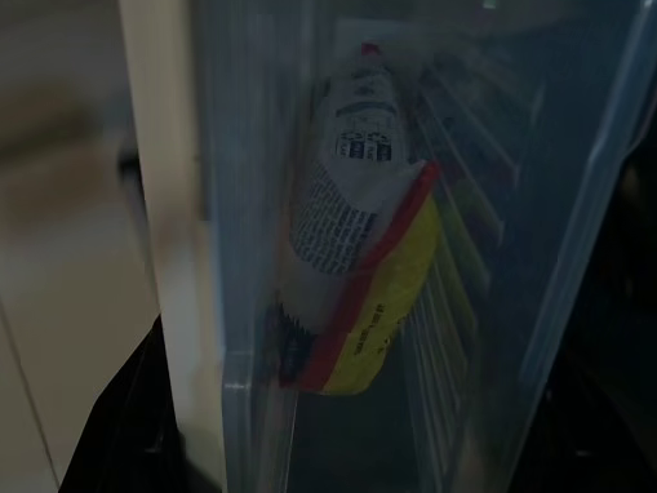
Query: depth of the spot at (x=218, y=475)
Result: The estimated depth of the spot at (x=218, y=475) from the camera is 2.7 in.
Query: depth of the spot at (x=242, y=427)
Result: The estimated depth of the spot at (x=242, y=427) from the camera is 2.7 in.
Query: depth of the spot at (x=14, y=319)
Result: The estimated depth of the spot at (x=14, y=319) from the camera is 25.3 in.
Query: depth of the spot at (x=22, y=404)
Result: The estimated depth of the spot at (x=22, y=404) from the camera is 26.0 in.
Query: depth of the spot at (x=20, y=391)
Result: The estimated depth of the spot at (x=20, y=391) from the camera is 25.8 in.
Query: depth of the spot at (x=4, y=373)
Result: The estimated depth of the spot at (x=4, y=373) from the camera is 25.7 in.
